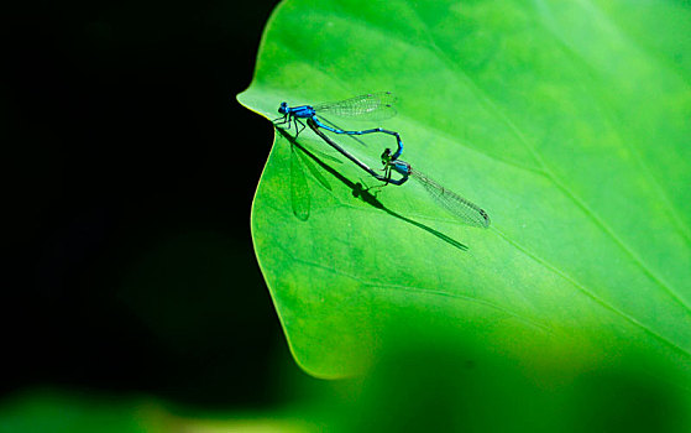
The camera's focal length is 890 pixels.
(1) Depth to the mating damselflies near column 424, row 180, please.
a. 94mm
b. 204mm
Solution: b
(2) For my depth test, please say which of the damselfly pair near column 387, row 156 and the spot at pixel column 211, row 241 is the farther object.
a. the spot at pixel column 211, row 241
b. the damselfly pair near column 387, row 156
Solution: a
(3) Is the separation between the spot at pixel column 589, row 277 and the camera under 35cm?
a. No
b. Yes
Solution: b
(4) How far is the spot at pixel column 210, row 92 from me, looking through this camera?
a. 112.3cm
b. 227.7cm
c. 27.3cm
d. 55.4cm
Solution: c
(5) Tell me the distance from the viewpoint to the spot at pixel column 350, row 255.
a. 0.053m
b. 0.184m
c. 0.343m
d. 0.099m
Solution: b
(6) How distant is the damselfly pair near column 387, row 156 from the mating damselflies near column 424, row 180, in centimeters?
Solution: 1.0cm
